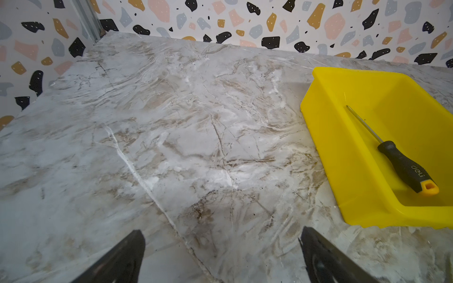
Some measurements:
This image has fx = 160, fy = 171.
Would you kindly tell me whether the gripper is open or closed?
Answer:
The gripper is open, with its two fingers apart.
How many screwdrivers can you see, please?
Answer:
Just one screwdriver.
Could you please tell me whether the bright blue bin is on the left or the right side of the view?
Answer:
The bin is actually yellow, and it is on the right side.
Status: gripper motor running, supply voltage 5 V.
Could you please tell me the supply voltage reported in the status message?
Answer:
It is 5 V.
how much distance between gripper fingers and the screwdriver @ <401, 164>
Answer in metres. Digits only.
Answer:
0.316
